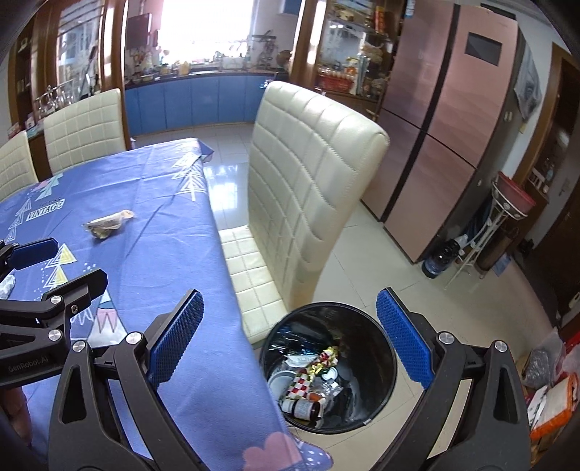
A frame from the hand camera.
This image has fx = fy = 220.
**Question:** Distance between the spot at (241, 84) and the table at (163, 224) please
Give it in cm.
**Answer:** about 295.7 cm

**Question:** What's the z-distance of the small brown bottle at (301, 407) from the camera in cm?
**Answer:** about 32.4 cm

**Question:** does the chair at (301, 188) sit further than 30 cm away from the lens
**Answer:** yep

